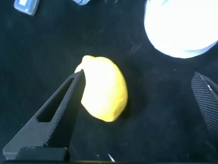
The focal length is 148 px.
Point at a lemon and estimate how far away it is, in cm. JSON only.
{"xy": [104, 95], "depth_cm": 16.3}
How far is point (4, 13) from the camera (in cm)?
27.9
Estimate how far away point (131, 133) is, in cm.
21.0
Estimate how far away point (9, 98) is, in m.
0.269
